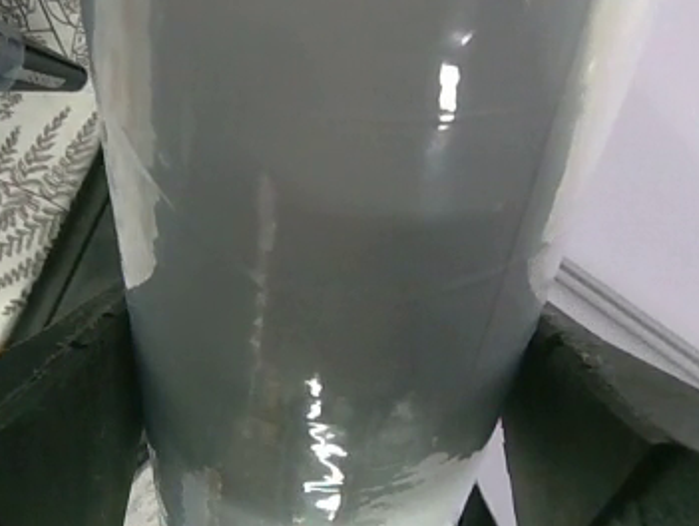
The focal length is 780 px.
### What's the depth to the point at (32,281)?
0.326 m.

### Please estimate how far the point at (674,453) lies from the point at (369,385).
0.038 m.

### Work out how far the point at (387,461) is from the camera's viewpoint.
0.113 m.

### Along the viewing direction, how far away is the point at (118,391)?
0.120 m.

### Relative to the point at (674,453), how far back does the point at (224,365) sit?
0.028 m.

